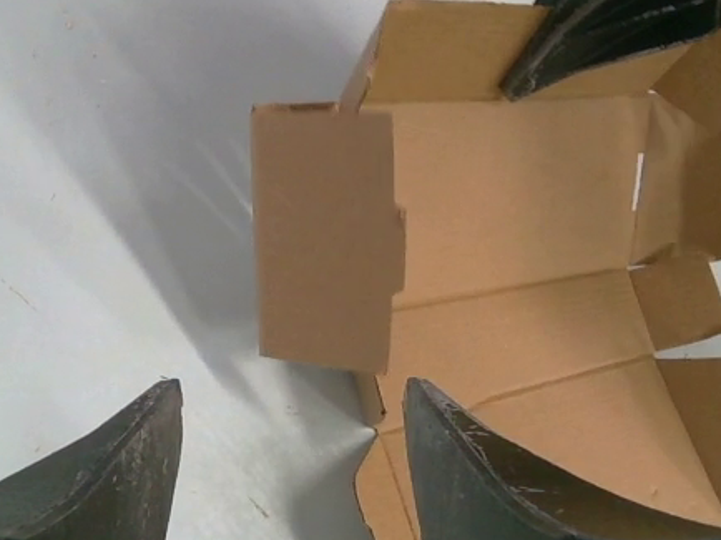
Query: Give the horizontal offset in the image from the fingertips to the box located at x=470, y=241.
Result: That's 8.3 cm right.
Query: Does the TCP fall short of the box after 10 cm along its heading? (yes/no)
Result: Yes.
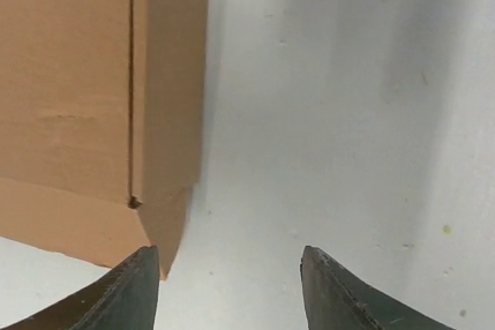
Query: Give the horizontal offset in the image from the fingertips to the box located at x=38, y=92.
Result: That's 8.4 cm left.
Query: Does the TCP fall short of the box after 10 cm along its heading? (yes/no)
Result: No.
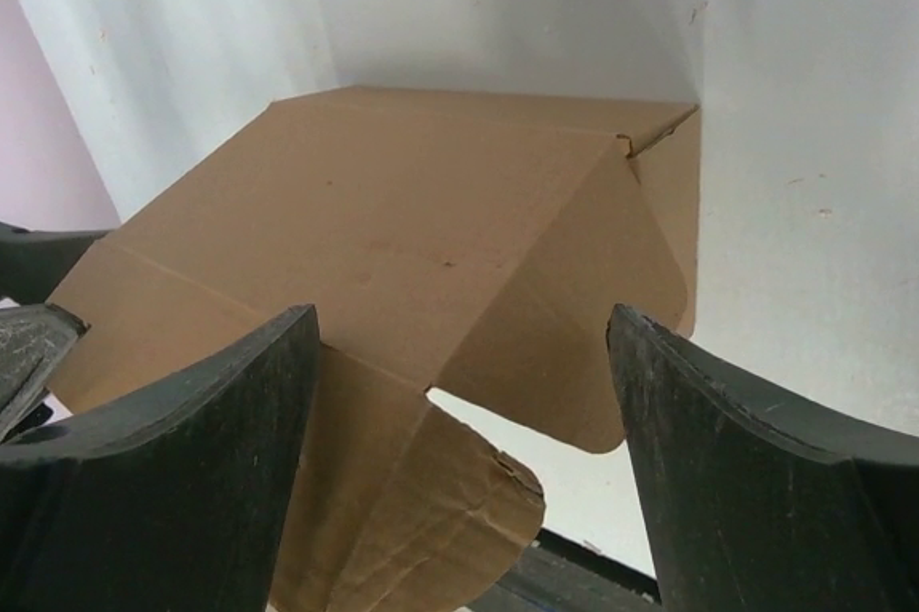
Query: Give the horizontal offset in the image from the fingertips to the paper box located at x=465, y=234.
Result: That's 0.2 cm right.
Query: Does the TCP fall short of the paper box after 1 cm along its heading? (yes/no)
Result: Yes.
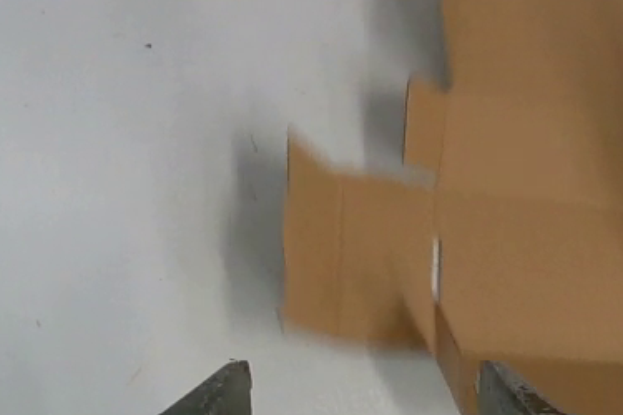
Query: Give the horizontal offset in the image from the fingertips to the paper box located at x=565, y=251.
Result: That's 11.2 cm right.
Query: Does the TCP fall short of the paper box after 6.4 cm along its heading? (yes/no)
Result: Yes.
